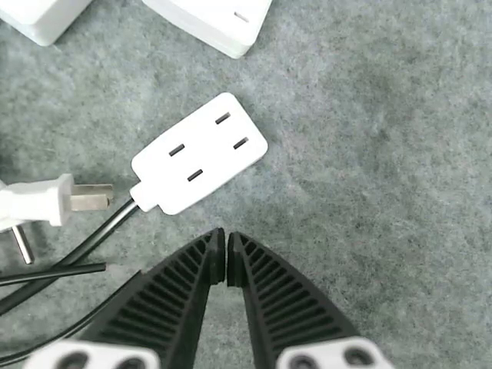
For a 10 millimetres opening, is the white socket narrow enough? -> No.
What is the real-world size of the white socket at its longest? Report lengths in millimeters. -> Roughly 57 millimetres.
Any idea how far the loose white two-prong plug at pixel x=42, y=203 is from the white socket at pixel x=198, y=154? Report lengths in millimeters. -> Roughly 60 millimetres.
